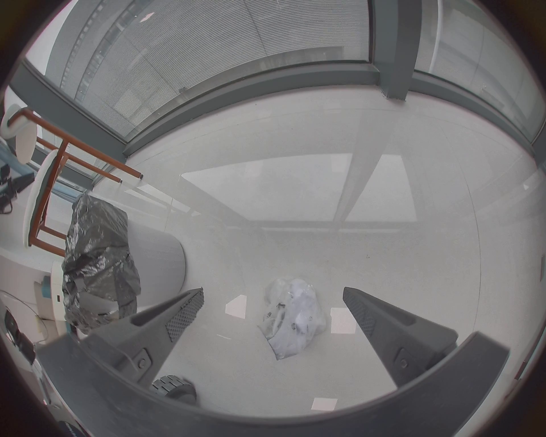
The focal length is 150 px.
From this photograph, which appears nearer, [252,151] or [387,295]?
[387,295]

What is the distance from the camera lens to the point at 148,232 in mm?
237

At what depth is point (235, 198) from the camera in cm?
31.3

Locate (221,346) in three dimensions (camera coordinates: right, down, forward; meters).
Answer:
(-0.100, 0.252, 0.227)

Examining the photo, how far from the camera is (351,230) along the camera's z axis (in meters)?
0.23

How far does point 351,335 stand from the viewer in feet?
0.58

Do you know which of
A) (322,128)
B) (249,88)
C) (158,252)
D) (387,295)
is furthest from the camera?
(249,88)

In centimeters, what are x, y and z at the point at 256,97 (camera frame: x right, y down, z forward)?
(-5.4, -41.3, 41.5)

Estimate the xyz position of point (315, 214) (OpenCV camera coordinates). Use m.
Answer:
(0.075, -0.008, 0.252)

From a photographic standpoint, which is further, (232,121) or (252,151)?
(232,121)

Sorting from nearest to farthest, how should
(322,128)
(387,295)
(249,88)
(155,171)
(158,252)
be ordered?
(387,295)
(158,252)
(322,128)
(249,88)
(155,171)

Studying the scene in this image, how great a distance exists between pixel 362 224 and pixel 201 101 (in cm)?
66.2

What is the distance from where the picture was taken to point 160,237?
26.8cm

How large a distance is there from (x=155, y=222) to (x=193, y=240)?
0.20 meters

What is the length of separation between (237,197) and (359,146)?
0.28 meters

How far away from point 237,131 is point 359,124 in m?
0.32

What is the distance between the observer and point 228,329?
0.770ft

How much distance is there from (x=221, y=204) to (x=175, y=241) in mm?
145

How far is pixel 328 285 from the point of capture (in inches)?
8.35

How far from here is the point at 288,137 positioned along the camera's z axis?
319 millimetres

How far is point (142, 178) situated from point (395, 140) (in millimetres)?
894

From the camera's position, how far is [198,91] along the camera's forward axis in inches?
17.60

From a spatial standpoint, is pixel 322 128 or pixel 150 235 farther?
pixel 322 128
